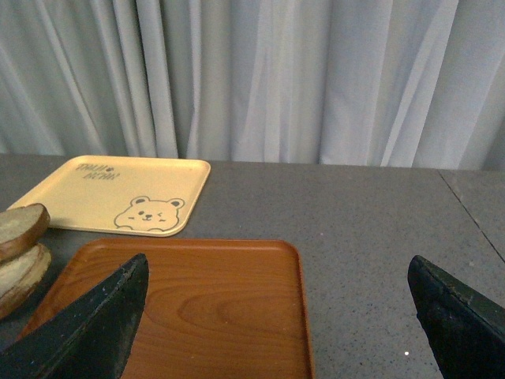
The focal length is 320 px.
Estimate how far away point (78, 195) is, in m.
0.570
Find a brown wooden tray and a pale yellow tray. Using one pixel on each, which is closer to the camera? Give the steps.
Brown wooden tray: at (225, 315), depth ≈ 35.9 cm
Pale yellow tray: at (123, 195), depth ≈ 56.9 cm
Depths: 35.9 < 56.9
Answer: brown wooden tray
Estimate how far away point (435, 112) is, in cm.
56.8
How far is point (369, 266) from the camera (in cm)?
42.3
